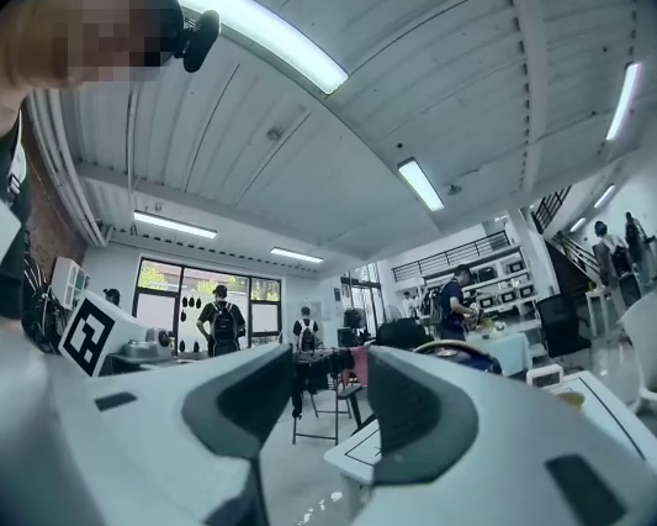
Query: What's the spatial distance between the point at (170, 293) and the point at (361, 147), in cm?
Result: about 431.6 cm
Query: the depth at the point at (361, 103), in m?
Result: about 1.303 m
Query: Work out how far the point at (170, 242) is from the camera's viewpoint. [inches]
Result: about 123.7 in
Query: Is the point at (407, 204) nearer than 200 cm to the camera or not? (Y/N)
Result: N
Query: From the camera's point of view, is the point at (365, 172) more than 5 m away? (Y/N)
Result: N
